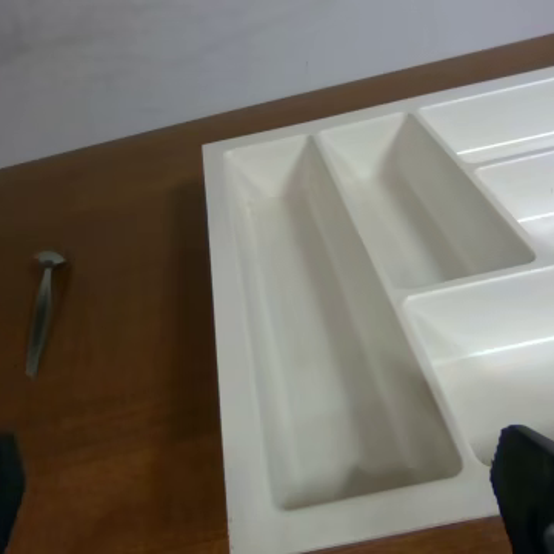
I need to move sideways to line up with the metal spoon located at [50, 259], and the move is 7.1 in to the left.
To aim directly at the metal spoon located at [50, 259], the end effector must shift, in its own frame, down.
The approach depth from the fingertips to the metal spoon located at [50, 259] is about 12.5 in.
